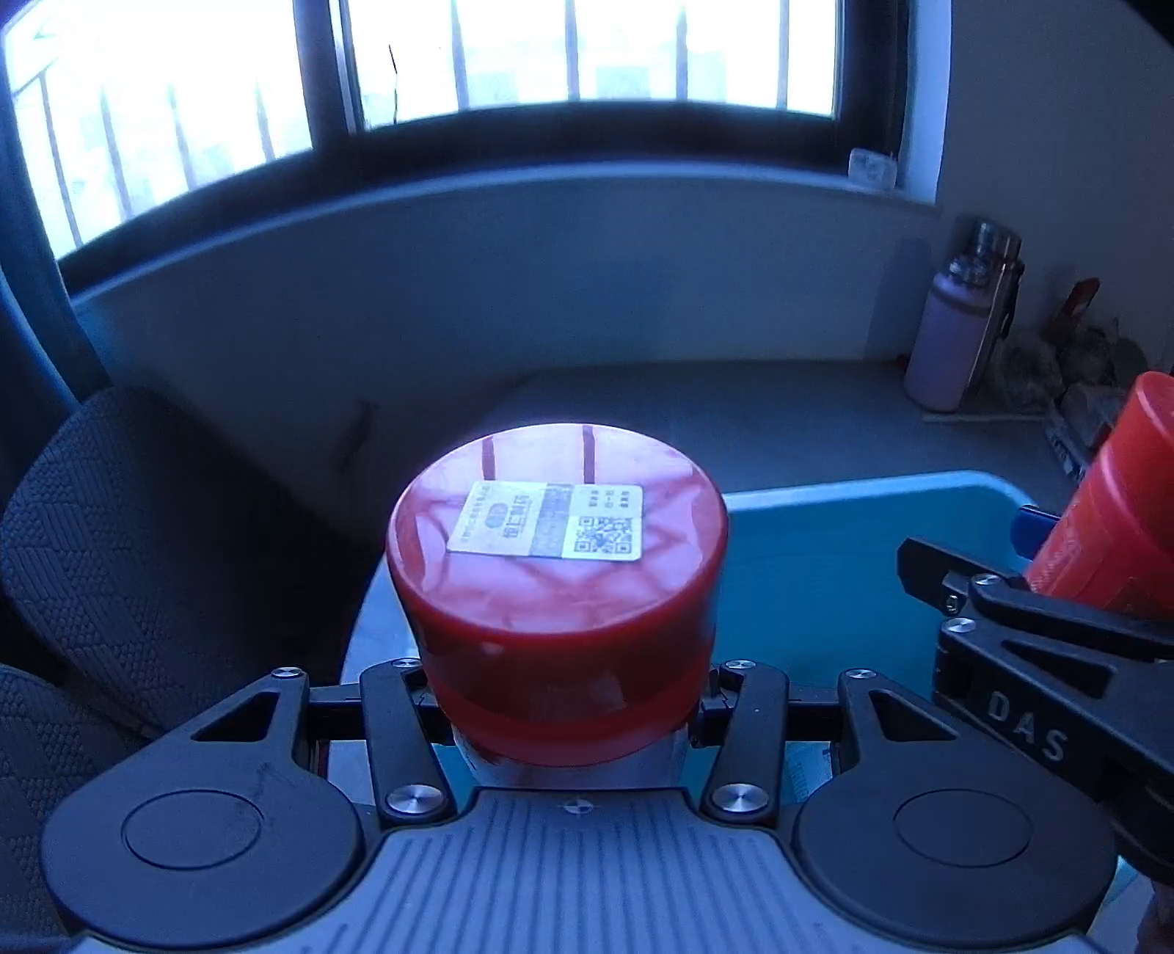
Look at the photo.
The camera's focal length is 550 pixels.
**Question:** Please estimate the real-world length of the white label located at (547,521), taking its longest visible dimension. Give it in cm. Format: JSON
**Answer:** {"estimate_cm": 2.6}

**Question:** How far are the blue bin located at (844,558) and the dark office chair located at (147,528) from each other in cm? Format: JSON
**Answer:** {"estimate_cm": 75.0}

